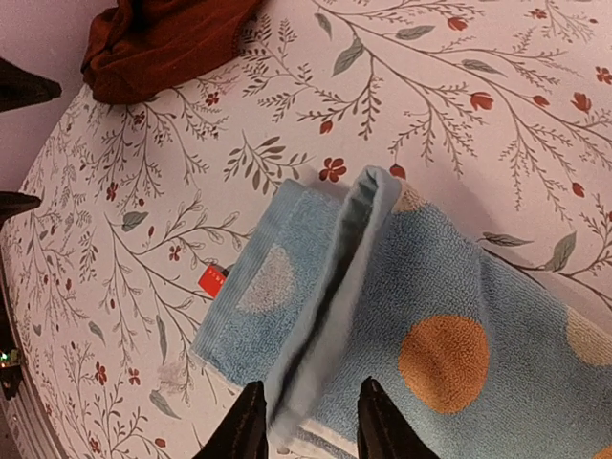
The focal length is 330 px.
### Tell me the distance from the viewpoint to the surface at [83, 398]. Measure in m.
~0.220 m

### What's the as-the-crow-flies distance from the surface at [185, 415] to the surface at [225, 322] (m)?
~0.081 m

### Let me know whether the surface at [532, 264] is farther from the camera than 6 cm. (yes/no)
yes

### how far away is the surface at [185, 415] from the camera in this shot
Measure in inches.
~7.3 in

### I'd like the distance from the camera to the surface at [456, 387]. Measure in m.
~0.126 m

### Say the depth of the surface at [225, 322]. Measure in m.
~0.178 m

